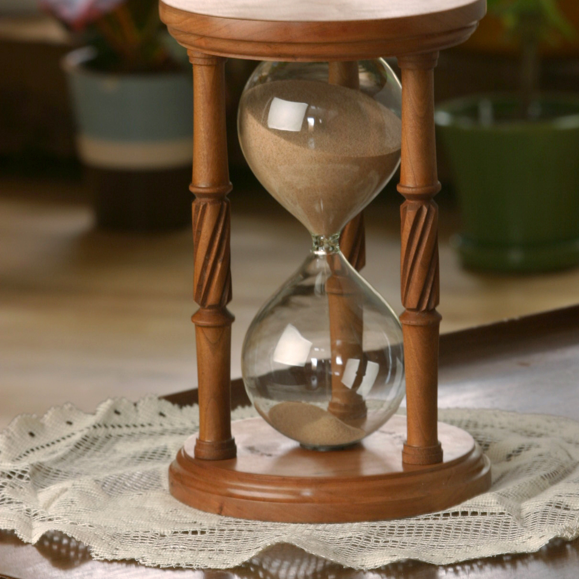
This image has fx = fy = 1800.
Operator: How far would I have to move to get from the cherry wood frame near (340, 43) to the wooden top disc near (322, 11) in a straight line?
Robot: 2 centimetres.
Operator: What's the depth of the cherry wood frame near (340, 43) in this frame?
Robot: 70 centimetres.
